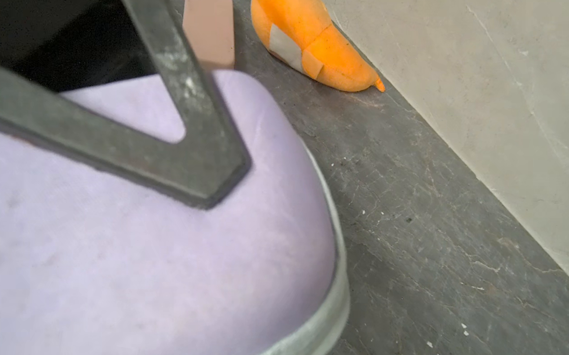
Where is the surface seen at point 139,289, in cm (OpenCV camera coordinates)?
(-3.3, 2.4, 6.9)

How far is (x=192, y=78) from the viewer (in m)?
0.084

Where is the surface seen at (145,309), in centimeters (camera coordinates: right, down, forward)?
(-3.1, 2.8, 6.7)

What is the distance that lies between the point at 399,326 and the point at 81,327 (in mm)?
300

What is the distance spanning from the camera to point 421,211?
385 millimetres

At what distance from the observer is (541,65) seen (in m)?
0.377

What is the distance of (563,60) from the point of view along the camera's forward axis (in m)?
0.358

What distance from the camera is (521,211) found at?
42.9 cm

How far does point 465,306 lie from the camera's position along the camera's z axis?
1.055ft

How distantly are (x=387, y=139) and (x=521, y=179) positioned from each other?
0.202 metres

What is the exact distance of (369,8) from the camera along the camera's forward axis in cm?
55.2

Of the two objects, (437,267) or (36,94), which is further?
(437,267)

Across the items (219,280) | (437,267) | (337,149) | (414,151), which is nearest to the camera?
(219,280)

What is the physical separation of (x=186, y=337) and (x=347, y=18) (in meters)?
0.628

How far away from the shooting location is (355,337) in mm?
275

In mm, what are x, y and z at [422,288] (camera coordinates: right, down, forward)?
(157, 118, 322)

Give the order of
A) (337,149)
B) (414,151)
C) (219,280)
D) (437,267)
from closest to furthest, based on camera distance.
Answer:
(219,280), (437,267), (337,149), (414,151)

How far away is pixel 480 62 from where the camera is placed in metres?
0.430

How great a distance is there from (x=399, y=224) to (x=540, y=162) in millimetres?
225

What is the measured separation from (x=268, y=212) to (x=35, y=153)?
0.189 feet

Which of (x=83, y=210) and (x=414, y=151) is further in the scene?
(x=414, y=151)

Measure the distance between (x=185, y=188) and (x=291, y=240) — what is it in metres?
0.029

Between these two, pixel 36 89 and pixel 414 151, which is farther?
pixel 414 151
